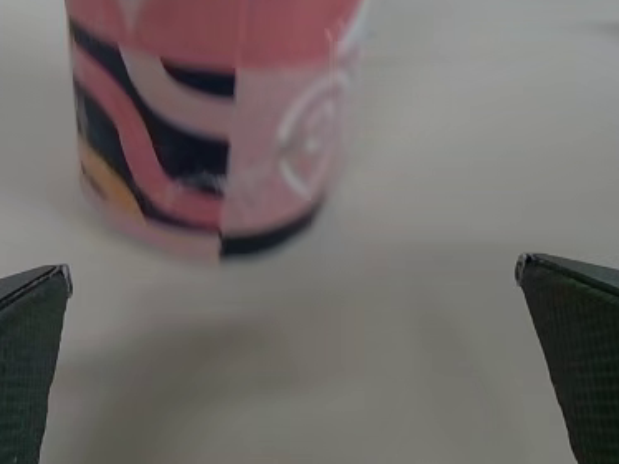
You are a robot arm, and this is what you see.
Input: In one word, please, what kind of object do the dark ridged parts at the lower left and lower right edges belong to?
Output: Gripper
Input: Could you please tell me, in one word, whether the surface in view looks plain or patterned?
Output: Plain
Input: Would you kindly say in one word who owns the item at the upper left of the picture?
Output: Unknown
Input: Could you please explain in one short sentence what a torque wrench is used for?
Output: It is used to tighten bolts or nuts to a specific torque.
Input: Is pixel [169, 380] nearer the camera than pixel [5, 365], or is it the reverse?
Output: Looks like pixel [5, 365].
